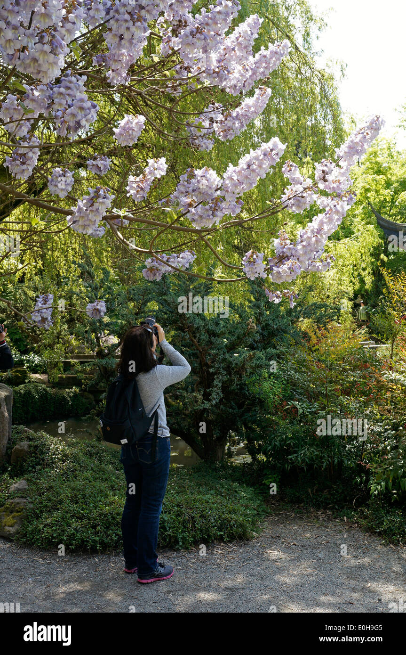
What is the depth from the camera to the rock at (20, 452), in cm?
628.5
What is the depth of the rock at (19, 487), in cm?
551.6
